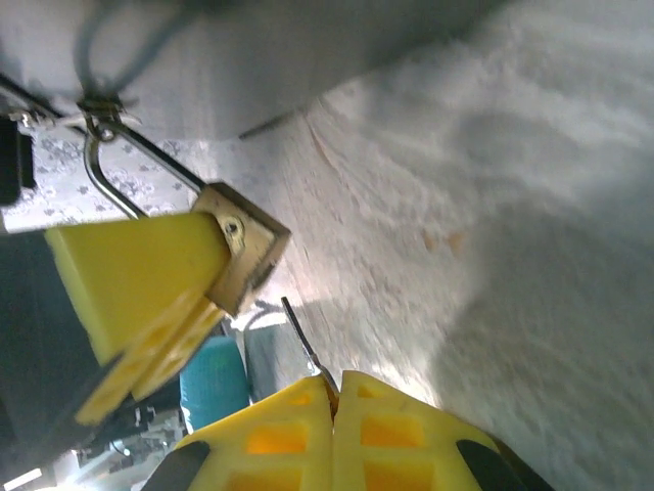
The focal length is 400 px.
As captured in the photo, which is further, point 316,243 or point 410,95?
point 316,243

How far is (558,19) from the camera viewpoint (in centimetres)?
4.9

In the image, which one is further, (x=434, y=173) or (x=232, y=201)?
(x=232, y=201)

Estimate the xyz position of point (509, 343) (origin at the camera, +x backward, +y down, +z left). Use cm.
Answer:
(-6.2, 1.5, -2.8)

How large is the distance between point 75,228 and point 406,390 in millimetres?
85

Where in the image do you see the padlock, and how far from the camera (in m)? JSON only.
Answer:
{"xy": [244, 248], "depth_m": 0.107}

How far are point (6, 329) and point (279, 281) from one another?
4.08 inches

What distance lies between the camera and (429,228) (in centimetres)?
7.7

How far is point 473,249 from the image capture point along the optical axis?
0.067m

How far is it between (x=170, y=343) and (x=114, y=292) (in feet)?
0.109

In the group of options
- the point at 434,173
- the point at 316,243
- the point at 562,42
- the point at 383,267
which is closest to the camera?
the point at 562,42

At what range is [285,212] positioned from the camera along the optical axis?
162 mm

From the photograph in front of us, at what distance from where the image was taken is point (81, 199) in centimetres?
57.4

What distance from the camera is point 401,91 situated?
8.1cm

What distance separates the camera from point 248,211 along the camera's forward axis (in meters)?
0.106

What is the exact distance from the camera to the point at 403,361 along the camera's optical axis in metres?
0.091

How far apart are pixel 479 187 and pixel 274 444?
0.058 meters

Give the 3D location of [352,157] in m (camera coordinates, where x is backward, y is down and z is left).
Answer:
(-0.104, -0.023, -0.006)
